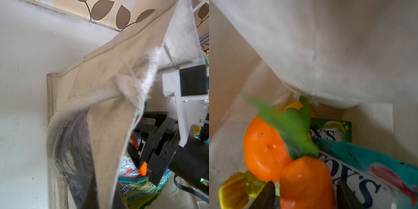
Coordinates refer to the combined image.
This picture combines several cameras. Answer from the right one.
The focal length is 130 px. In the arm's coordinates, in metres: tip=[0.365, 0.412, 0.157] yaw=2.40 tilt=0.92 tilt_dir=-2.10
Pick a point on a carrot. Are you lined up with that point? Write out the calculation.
Carrot: pixel (306, 202)
Spot straight below the gripper: (304, 188)
Gap right in the image ≈ 0.004 m
Gap up in the image ≈ -0.006 m
Image right, in the arm's axes = (cos(yaw), sin(yaw)) = (cos(2.40), sin(2.40)) = (-0.737, 0.675)
Image up, in the arm's axes = (-sin(yaw), cos(yaw)) = (-0.675, -0.737)
Move = gap right * image right + gap up * image up = 0.004 * (-0.737, 0.675) + (-0.006) * (-0.675, -0.737) = (0.001, 0.007) m
Goal = tip + move = (0.365, 0.412) + (0.001, 0.007) = (0.366, 0.419) m
Length of the move = sqrt(0.001^2 + 0.007^2) = 0.007 m
Lined up (within 0.02 m)? 0.007 < 0.02, so yes
